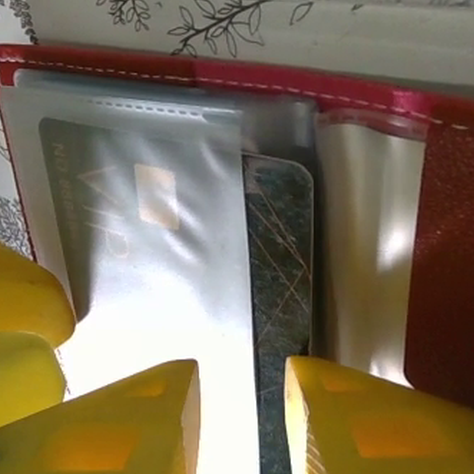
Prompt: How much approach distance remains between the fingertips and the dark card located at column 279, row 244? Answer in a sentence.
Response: The gripper's remaining advance to be level with the dark card located at column 279, row 244 is 0.6 centimetres.

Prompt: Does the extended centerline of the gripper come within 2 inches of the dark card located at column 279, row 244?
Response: Yep.

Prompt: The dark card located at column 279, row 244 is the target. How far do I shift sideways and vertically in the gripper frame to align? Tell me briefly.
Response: Go 0.6 centimetres to the right and 2.4 centimetres up.

